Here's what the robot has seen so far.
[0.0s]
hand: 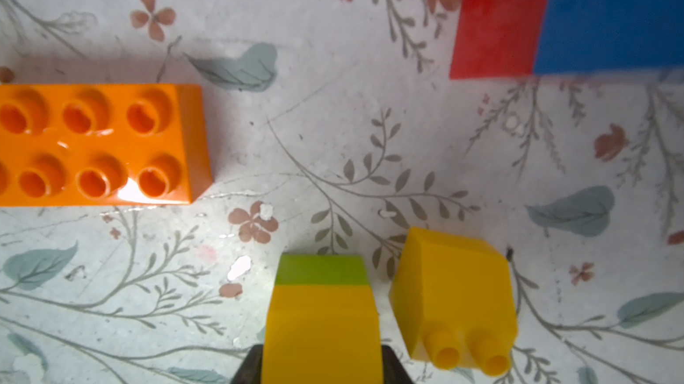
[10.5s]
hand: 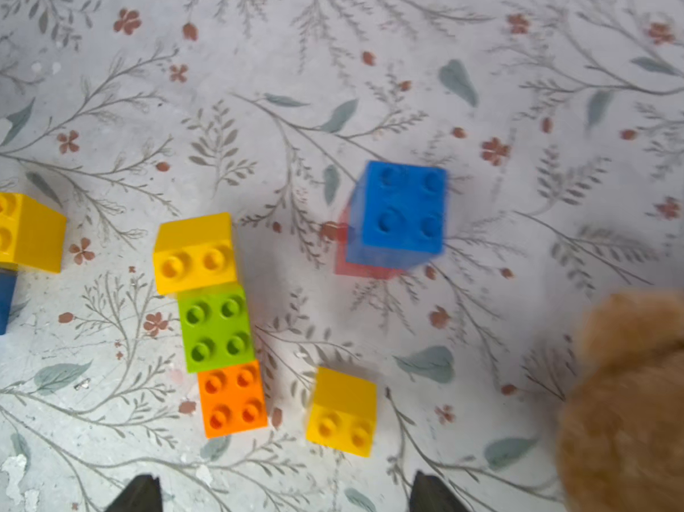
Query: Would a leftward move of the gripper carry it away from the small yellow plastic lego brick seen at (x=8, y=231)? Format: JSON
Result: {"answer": false}
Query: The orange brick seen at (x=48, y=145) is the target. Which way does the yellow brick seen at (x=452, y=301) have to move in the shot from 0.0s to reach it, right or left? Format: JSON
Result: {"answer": "left"}
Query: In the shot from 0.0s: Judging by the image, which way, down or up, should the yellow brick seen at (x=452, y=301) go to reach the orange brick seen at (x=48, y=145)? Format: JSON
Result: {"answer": "up"}
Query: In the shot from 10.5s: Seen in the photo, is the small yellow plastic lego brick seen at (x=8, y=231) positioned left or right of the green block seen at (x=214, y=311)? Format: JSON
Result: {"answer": "left"}
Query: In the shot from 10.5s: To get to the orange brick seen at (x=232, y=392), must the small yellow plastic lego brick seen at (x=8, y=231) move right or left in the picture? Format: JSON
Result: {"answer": "right"}
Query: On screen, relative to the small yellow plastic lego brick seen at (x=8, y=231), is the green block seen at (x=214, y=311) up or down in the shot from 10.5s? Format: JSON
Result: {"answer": "down"}
